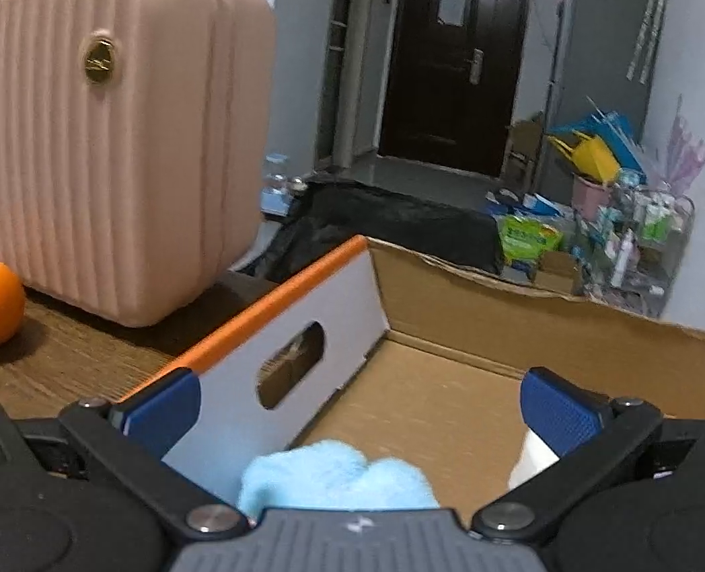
The spot at pixel <296, 39> appears at a camera distance of 2.60 meters.
Seen from the camera, the spot at pixel <93, 343> lies at a depth of 0.30 meters.
Of the spot at pixel <32, 143> and the spot at pixel <247, 325>, the more remote from the camera is the spot at pixel <32, 143>.
Seen from the camera, the spot at pixel <417, 154> lies further off than the spot at pixel <678, 146> by about 2.82 meters.
From the viewpoint of this photo, the spot at pixel <500, 120> is 4.16 meters away.
Taking depth into account, the spot at pixel <93, 343> and the spot at pixel <247, 325> are 0.15 meters apart.
The spot at pixel <678, 146> lies at a distance from the spot at pixel <500, 120> of about 2.61 meters.
